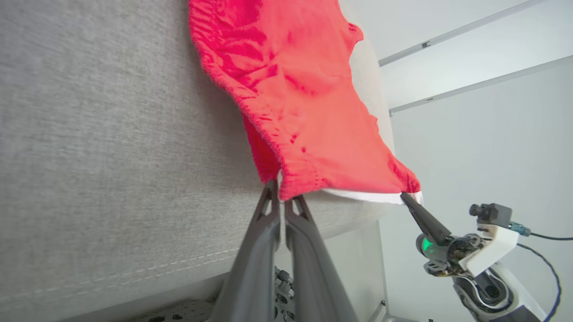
Behind the spot at pixel (35,154), at a greater camera distance, sits the garment @ (304,90), by 13.6 cm.
distance from the spot at pixel (35,154) to the garment @ (304,90) is roughly 18.8 cm
Relative to the camera, the spot at pixel (216,20) sits at a depth of 14.6 cm.
Along the camera's viewing axis, the spot at pixel (229,31) is 15.1 cm out.
The range from the camera to the spot at pixel (309,69) is 21.6 cm.
Between the spot at pixel (225,45) and the spot at pixel (347,135), the nearer to the camera turns out to be the spot at pixel (225,45).
From the lens, the spot at pixel (198,61) is about 14.2 cm away.
